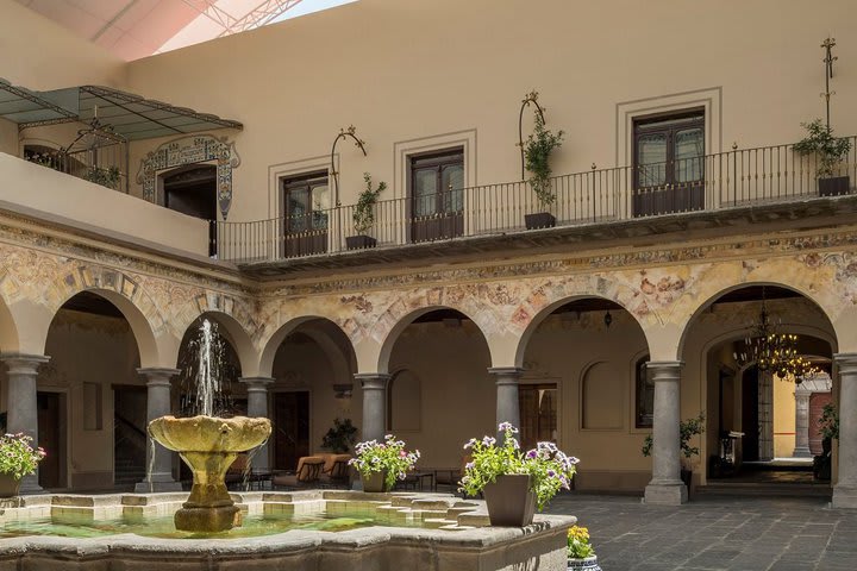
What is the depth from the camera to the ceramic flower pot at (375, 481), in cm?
993.0
